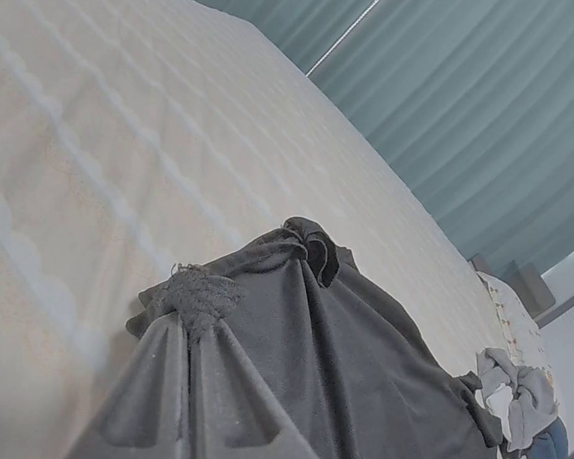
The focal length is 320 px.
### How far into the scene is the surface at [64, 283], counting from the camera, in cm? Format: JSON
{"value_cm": 13.9}

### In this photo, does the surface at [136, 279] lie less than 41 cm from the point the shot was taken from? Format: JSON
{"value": true}

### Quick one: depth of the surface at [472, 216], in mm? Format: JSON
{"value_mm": 1643}

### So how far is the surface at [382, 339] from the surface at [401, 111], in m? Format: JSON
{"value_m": 1.360}

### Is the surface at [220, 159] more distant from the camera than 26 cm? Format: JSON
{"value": true}

